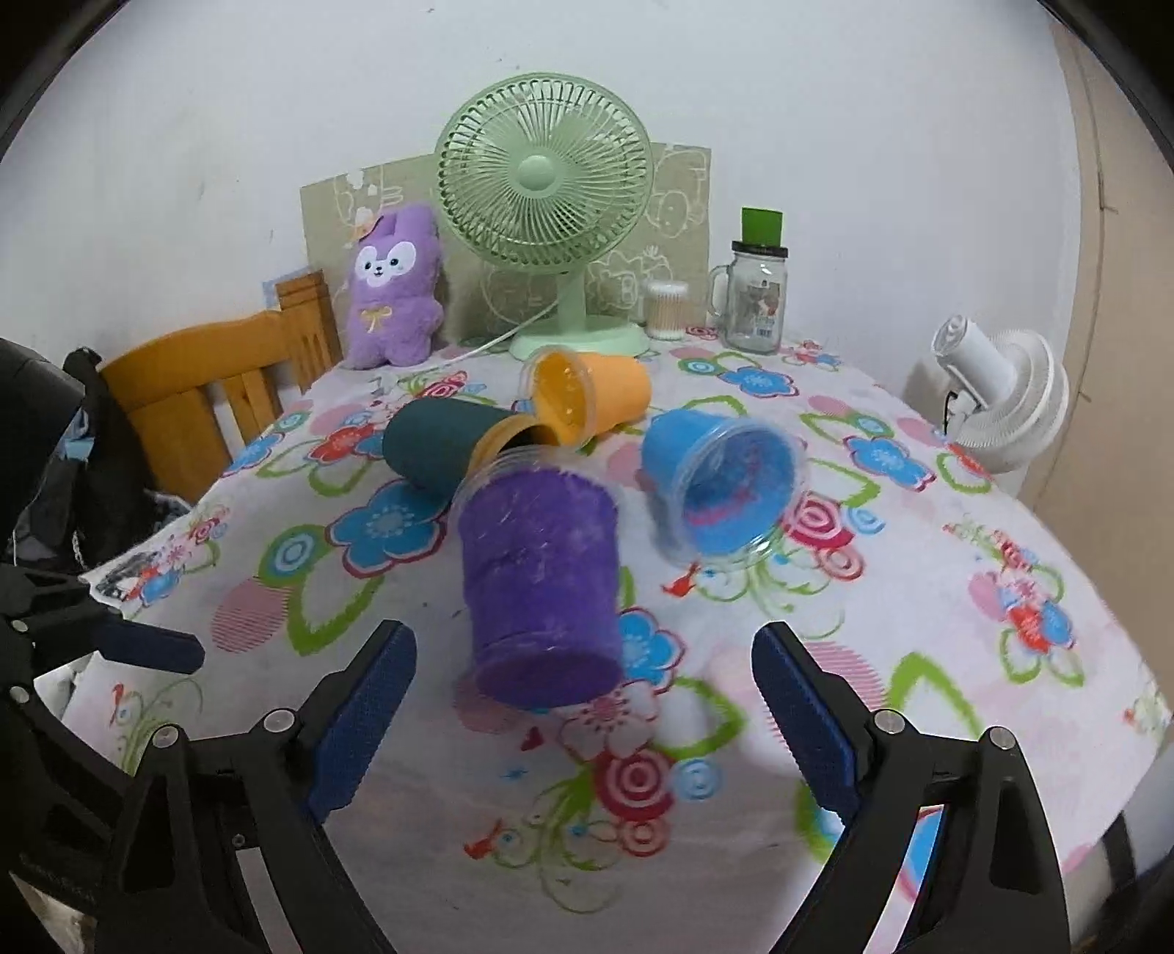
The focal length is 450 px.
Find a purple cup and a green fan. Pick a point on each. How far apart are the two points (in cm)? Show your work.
Purple cup: at (540, 573), depth ≈ 14.6 cm
Green fan: at (544, 199), depth ≈ 34.9 cm
Difference across the image ≈ 30.4 cm
Depth difference = 34.9 - 14.6 = 20.3 cm
Straight-line distance = sqrt(difference across the image^2 + depth difference^2) = sqrt(30.4^2 + 20.3^2) = 36.6 cm
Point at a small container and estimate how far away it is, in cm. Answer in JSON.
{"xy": [665, 309], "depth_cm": 55.1}
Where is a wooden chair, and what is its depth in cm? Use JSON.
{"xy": [208, 354], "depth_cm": 52.9}
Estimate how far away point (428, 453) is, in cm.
25.2
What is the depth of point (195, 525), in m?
0.266
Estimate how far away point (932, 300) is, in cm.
60.6
